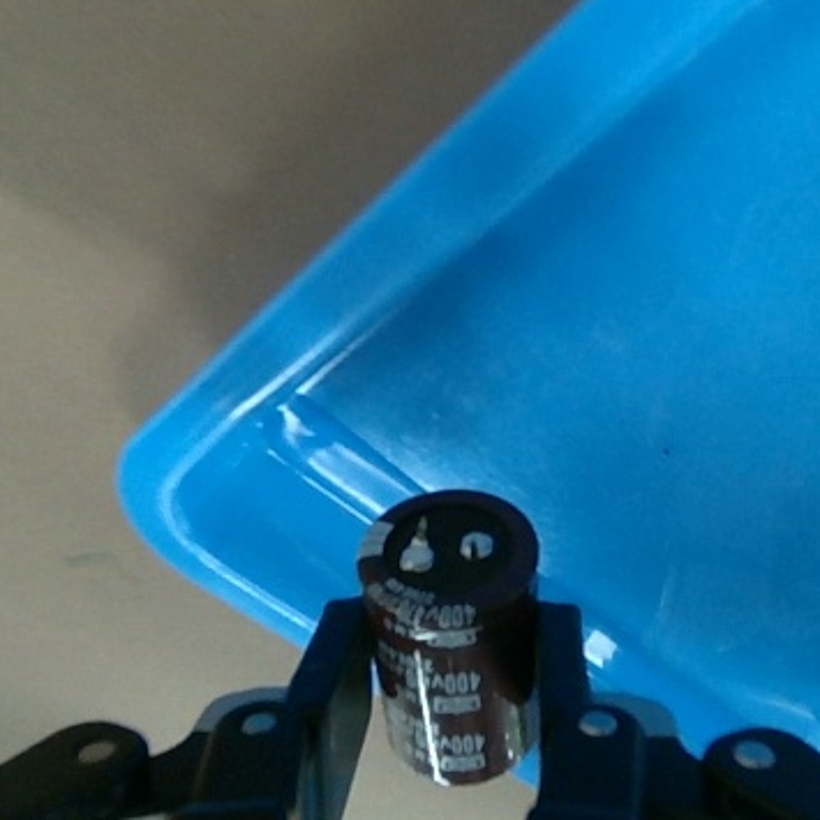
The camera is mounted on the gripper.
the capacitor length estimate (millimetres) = 51
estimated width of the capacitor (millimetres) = 27
